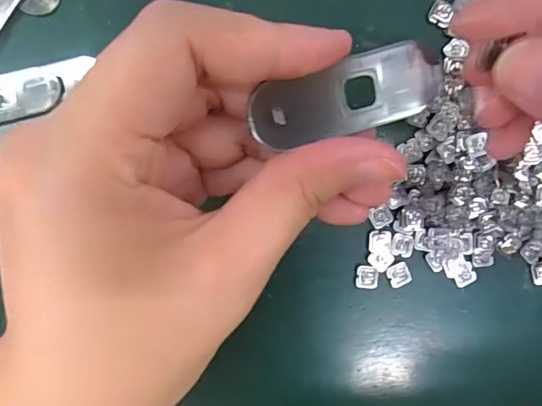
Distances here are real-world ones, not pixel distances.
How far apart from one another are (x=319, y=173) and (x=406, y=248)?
11.6 centimetres

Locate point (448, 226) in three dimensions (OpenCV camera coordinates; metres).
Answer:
(0.080, 0.011, 0.219)

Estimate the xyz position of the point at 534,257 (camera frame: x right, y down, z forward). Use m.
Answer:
(0.123, 0.026, 0.225)

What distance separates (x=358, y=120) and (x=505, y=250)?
0.136 meters

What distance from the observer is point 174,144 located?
126 mm

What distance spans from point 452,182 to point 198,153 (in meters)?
0.132

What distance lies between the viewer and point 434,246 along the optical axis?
0.725 ft

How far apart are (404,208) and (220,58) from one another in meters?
0.141

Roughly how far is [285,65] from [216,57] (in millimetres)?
16

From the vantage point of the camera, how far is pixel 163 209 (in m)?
0.105

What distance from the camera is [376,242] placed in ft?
0.723

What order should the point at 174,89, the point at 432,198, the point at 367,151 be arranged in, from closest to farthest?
1. the point at 174,89
2. the point at 367,151
3. the point at 432,198

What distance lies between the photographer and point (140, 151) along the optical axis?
96mm

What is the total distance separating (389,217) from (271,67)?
0.422 feet

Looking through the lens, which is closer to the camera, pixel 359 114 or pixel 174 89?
pixel 174 89

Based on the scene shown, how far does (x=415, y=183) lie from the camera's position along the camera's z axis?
218mm

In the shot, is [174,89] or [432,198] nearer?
[174,89]

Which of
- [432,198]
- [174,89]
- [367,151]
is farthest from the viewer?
[432,198]

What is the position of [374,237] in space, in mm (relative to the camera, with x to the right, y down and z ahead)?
(47, 16, 220)

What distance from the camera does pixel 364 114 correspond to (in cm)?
12.7

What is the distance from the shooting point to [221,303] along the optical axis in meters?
0.114

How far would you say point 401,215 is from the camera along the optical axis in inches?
8.65

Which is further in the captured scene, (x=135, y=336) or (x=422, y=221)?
(x=422, y=221)
